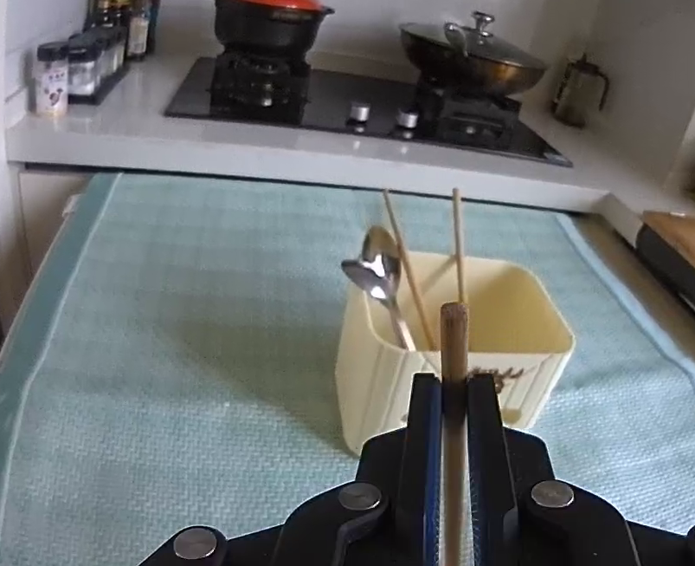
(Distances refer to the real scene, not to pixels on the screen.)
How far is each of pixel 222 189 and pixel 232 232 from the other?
0.110 meters

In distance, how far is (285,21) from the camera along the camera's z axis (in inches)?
34.72

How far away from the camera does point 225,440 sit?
1.360 ft

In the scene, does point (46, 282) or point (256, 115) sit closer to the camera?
point (46, 282)

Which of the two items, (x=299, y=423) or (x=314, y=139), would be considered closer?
(x=299, y=423)

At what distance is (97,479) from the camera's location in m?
0.359

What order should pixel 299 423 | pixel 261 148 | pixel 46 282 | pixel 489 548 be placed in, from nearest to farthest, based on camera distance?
1. pixel 489 548
2. pixel 299 423
3. pixel 46 282
4. pixel 261 148

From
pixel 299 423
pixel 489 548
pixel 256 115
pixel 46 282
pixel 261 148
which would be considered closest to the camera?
pixel 489 548

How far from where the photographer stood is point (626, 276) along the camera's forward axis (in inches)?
29.97

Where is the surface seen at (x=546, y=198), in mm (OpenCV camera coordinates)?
(343, -147, 876)

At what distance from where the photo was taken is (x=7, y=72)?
0.641m

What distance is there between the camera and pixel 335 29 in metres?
1.212

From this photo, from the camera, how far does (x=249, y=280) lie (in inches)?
23.51

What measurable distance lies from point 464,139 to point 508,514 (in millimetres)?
948

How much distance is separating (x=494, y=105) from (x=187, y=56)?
71.3 centimetres

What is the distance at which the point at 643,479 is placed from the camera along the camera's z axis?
1.395 ft

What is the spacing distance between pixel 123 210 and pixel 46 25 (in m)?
0.419

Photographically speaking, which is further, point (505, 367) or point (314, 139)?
point (314, 139)

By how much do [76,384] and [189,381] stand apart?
105 mm

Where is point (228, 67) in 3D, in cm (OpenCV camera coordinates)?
(-23.3, -39.2, 92.5)

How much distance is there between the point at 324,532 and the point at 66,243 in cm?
62.5

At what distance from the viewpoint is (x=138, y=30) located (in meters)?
1.028

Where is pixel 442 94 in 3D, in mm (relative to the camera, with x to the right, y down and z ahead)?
(184, -379, 1017)
